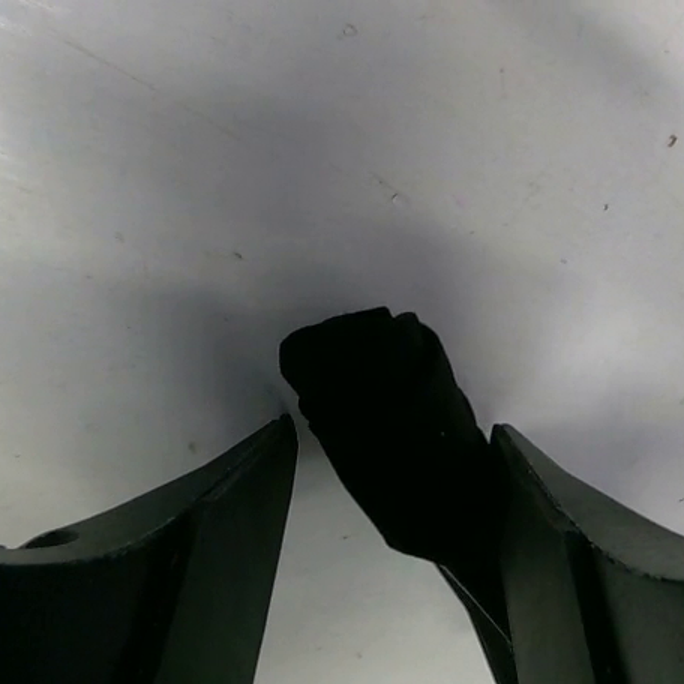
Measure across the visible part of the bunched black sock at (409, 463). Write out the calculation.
Physical size ≈ 3.8 cm
Edges: (350, 493), (479, 429)
Size in pixels = sqrt((479 - 350)^2 + (493 - 429)^2) = 144 px
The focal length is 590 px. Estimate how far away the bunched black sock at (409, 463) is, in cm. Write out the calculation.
Distance from the camera = focal length * physical size / size in pixels = 590 * 3.8 / 144 = 15.6 cm
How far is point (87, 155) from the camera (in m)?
0.103
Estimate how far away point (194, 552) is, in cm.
8.3
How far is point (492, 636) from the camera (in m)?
0.174
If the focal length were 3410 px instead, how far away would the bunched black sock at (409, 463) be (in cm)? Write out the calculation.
Distance from the camera = focal length * physical size / size in pixels = 3410 * 3.8 / 144 = 90.0 cm
